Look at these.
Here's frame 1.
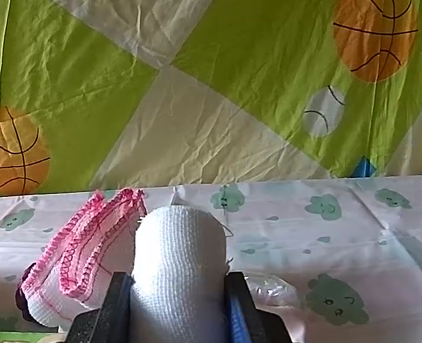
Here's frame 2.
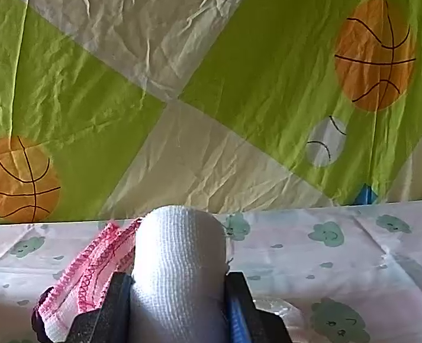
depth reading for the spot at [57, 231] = 49.9 centimeters
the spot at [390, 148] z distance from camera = 49.1 centimeters
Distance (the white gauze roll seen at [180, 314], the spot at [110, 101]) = 40.9 centimeters
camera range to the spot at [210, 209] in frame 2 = 52.9 centimeters
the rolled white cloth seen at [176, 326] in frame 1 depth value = 9.4 centimeters
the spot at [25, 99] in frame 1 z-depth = 44.3 centimeters
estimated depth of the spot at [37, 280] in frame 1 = 20.6 centimeters
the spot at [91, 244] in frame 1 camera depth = 20.7 centimeters
